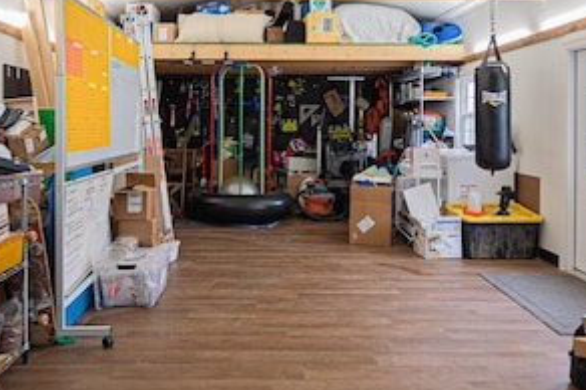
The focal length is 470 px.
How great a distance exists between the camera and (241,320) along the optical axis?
3079mm

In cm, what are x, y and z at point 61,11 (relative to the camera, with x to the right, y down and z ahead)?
(-127, -101, 234)

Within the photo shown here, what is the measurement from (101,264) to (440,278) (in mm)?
2638

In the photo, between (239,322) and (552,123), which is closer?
(239,322)

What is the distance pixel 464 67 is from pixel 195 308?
4.41 m

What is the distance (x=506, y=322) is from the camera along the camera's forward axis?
3.18 metres

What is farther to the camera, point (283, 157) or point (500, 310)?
point (283, 157)

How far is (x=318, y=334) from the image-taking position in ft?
9.56

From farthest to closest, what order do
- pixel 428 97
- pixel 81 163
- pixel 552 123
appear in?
pixel 428 97 → pixel 552 123 → pixel 81 163

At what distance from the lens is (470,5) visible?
542 centimetres

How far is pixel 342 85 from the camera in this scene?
776cm

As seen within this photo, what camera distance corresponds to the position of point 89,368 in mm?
2452

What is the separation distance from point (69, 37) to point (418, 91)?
4.60 metres

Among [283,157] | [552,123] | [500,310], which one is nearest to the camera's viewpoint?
[500,310]

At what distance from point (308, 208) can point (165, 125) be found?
9.67 ft

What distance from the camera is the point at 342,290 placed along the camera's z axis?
3690 millimetres

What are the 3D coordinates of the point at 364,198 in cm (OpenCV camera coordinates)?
(73, -2, 509)

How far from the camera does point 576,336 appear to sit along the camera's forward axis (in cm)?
246

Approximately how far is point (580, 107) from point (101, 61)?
3.87 metres

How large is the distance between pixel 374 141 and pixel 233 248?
3.45 m

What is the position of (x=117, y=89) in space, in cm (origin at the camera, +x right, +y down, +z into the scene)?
(-132, -81, 331)

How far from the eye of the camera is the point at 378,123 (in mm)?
7513

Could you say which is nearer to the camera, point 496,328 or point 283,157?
point 496,328
